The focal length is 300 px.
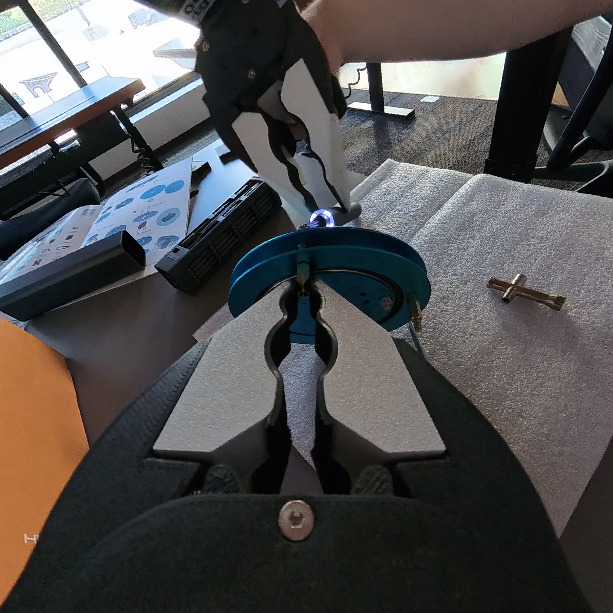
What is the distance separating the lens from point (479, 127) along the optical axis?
161.2 cm

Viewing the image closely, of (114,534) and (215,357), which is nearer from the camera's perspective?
(114,534)

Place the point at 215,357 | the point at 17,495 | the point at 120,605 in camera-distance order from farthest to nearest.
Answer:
the point at 17,495, the point at 215,357, the point at 120,605

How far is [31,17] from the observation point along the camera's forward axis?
2.195m

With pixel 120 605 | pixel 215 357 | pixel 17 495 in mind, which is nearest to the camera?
pixel 120 605

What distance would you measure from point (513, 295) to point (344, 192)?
13.9cm

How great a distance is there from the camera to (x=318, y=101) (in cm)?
20.4

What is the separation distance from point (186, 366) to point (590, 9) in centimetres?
43.2

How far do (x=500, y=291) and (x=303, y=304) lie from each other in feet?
0.508

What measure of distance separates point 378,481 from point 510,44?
40.8cm

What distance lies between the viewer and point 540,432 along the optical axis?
0.163m

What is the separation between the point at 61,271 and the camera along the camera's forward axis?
373mm

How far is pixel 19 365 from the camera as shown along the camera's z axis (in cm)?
25.2

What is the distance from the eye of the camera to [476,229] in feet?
0.871

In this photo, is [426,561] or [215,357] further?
[215,357]

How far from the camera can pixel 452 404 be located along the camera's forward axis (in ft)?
0.243

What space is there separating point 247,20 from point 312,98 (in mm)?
67

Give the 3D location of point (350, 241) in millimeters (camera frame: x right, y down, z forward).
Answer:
(21, -31, 141)

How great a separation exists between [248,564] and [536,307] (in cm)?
23.6

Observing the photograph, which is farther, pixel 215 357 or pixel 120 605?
pixel 215 357

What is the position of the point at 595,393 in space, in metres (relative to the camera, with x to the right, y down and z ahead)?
(0.161, 0.048, 0.167)

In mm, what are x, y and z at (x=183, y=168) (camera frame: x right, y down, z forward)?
(-217, -246, 541)

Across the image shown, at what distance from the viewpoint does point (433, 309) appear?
0.755 feet
